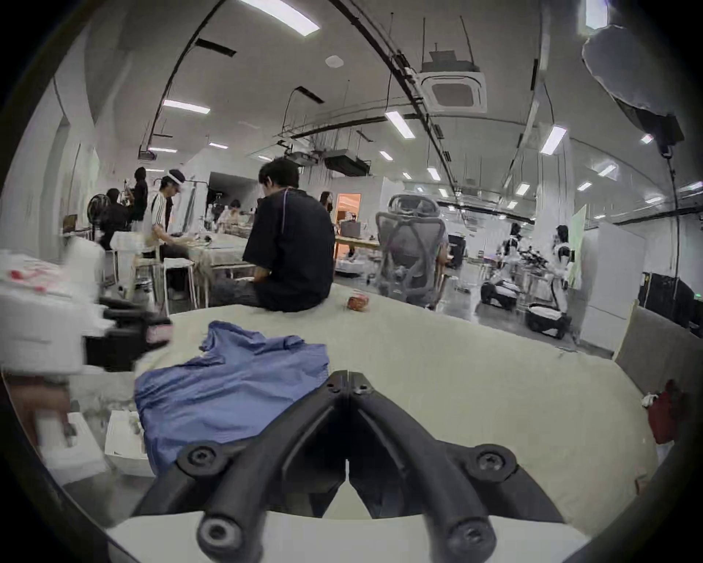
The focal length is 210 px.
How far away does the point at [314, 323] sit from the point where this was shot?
About 75.9cm.

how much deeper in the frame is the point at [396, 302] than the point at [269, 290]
About 39.3cm.

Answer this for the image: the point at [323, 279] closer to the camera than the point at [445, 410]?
No.

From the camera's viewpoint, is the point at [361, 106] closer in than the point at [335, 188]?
Yes.

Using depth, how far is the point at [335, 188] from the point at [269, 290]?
About 644.7cm.

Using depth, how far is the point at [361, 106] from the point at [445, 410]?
About 550.4cm.

